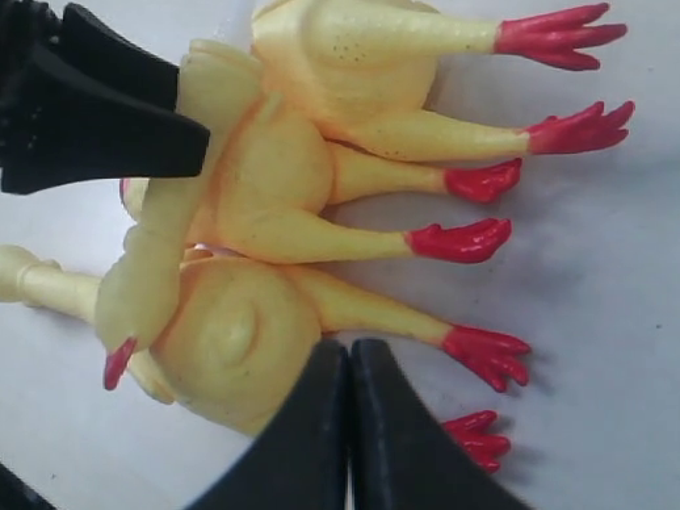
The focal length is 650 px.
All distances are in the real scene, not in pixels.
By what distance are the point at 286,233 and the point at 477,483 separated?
24.4 cm

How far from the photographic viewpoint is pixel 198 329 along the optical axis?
294 mm

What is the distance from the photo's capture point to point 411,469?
7.7 centimetres

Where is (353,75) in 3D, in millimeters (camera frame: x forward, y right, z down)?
(310, 7, -87)

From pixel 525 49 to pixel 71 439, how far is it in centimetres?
35.1

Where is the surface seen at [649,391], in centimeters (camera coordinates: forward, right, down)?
(27.7, 13.0, 5.7)

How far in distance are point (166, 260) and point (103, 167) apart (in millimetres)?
58

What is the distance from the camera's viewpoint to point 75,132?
227 mm

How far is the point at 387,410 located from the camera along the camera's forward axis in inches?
3.57

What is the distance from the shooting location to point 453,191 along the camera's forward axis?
32.3 cm

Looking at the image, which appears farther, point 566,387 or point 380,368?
point 566,387

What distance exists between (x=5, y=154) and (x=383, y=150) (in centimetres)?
18.1

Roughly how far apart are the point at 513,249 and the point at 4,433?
0.355 meters

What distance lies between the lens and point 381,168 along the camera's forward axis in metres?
0.345

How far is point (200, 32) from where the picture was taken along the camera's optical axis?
471 mm

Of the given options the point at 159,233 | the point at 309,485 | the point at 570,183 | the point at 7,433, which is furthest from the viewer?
the point at 7,433

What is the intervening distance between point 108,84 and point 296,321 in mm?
132

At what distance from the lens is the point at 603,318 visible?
29.3 centimetres

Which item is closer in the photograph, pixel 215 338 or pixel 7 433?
pixel 215 338

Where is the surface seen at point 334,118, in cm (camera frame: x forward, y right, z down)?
(33.4, -0.3, -7.1)

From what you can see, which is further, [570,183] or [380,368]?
[570,183]

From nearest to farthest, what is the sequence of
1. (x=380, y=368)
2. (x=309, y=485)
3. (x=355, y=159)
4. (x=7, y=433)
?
(x=309, y=485)
(x=380, y=368)
(x=355, y=159)
(x=7, y=433)

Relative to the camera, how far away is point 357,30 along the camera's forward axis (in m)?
0.292
